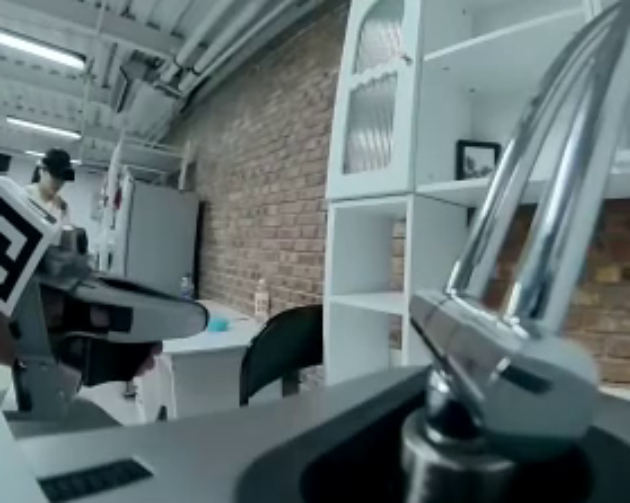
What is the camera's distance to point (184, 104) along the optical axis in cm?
372.7

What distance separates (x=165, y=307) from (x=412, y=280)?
0.522 metres

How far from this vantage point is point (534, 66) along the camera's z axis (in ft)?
1.916

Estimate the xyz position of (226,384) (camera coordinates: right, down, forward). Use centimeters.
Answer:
(-35.5, 50.4, 137.9)

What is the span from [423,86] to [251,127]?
1.706m

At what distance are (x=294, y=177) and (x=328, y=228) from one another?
851mm

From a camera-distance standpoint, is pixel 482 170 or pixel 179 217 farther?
pixel 179 217

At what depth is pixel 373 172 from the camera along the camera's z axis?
2.540 ft

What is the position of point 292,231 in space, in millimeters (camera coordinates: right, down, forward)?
(-108, -94, 1690)

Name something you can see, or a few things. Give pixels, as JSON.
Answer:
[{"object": "stem", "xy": [427, 481]}]

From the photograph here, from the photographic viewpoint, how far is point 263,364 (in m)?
0.865

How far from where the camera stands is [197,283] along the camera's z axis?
2838 millimetres

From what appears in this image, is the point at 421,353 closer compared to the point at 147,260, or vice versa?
the point at 421,353

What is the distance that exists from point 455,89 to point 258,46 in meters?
2.091

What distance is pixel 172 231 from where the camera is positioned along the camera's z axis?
8.721 feet

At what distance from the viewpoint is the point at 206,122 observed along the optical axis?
3.071m

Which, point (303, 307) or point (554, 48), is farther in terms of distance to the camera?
point (303, 307)

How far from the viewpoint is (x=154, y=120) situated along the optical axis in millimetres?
4292
